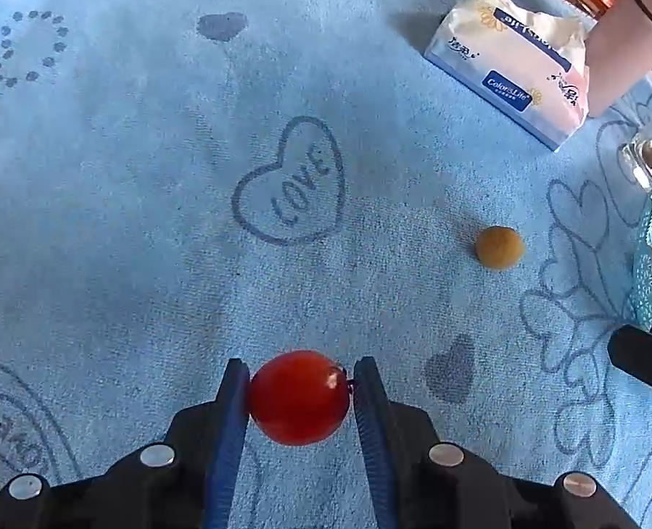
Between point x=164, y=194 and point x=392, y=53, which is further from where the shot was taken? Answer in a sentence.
Of point x=392, y=53 and point x=164, y=194, the one farther from the camera is point x=392, y=53.

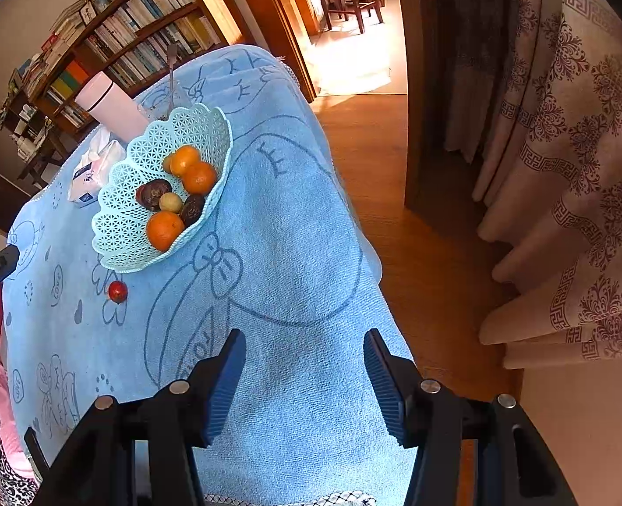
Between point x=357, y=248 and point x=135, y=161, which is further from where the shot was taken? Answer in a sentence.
Of point x=135, y=161 and point x=357, y=248, the one farther from the camera is point x=135, y=161.

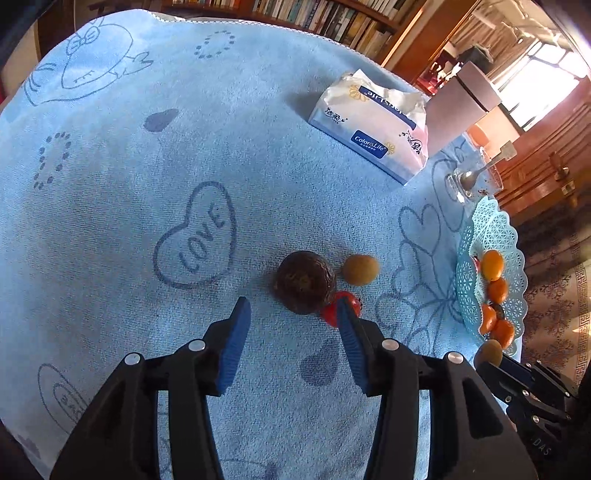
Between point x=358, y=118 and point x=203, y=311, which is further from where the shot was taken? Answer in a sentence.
Of point x=203, y=311 and point x=358, y=118, the one farther from the camera is point x=358, y=118.

